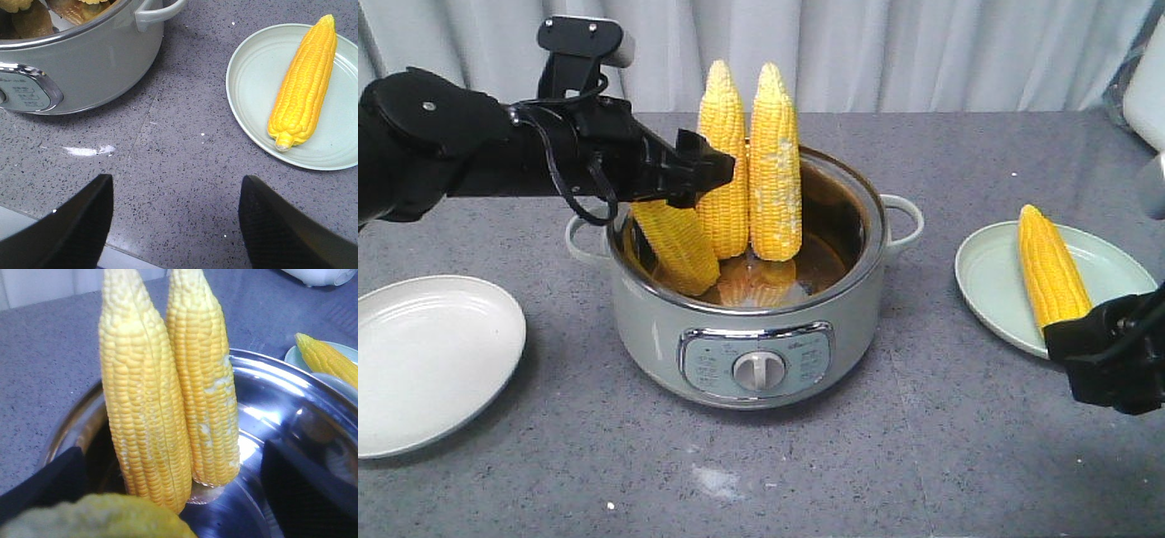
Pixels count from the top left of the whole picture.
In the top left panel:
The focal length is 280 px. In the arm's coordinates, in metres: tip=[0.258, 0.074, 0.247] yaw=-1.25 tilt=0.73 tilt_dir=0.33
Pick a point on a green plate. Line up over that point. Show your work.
Green plate: at (245, 84)
Spot straight below the gripper: (176, 217)
Gap right in the picture ~ 0.086 m
Gap up in the picture ~ 0.162 m
Picture right, in the arm's axes = (cos(yaw), sin(yaw)) = (cos(-1.25), sin(-1.25)) = (0.315, -0.949)
Picture up, in the arm's axes = (-sin(yaw), cos(yaw)) = (0.949, 0.315)
Move = gap right * picture right + gap up * picture up = 0.086 * (0.315, -0.949) + 0.162 * (0.949, 0.315) = (0.181, -0.031) m
New position = tip + move = (0.258, 0.074) + (0.181, -0.031) = (0.439, 0.043) m
Distance to move = sqrt(0.181**2 + (-0.031)**2) = 0.184 m
Lined up already (within 0.02 m)? 0.184 >= 0.02, so no
